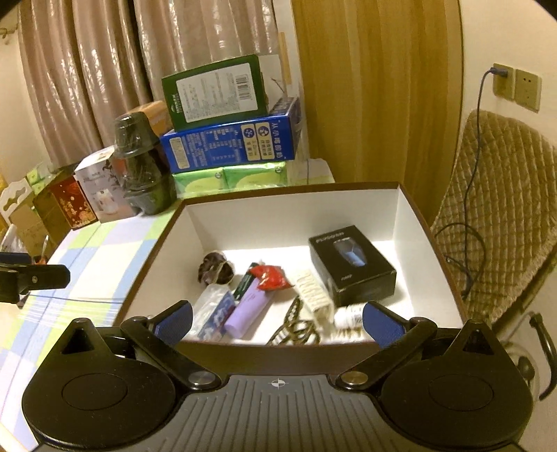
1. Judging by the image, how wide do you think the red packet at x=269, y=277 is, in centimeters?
Something like 4.0 centimeters.
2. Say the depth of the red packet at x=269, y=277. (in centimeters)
Somewhere near 35.4 centimeters.
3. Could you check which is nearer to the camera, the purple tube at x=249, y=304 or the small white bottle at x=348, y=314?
The small white bottle is the nearer one.
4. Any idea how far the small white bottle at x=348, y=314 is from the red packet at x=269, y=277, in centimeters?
Estimated: 12.3 centimeters.
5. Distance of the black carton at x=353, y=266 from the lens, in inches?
12.3 inches from the camera.
